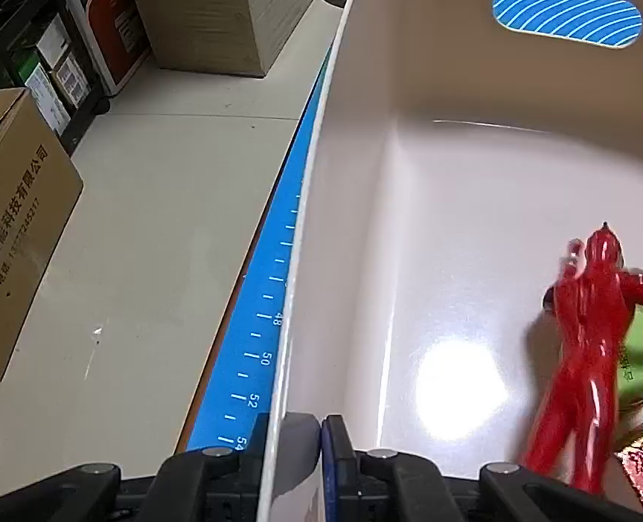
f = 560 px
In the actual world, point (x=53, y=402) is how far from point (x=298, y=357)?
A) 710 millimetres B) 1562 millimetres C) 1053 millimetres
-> A) 710 millimetres
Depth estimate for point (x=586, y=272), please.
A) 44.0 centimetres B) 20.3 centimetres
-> B) 20.3 centimetres
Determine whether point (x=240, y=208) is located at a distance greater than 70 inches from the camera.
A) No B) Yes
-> A) No
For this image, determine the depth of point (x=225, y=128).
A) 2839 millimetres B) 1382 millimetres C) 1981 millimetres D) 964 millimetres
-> D) 964 millimetres
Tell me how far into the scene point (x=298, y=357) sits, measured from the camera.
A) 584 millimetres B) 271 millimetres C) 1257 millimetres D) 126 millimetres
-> D) 126 millimetres
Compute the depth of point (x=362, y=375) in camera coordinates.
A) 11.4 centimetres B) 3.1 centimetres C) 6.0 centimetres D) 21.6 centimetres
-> D) 21.6 centimetres
